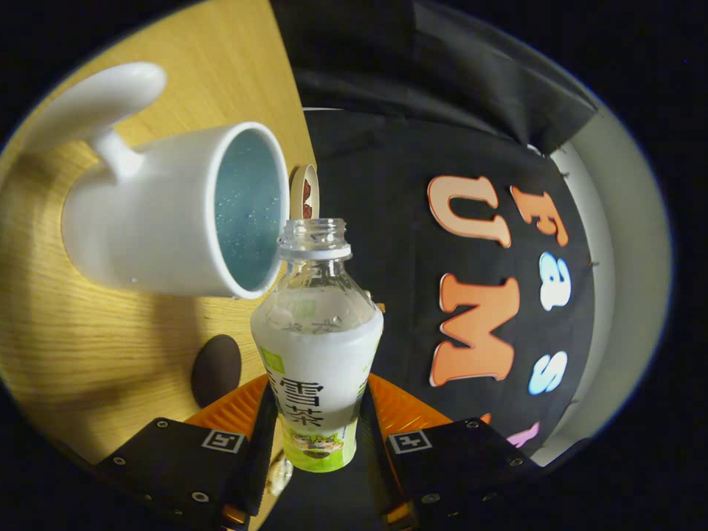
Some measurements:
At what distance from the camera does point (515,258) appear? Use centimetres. 64.5 cm
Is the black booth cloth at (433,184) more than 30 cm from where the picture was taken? yes
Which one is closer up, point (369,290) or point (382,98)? point (369,290)
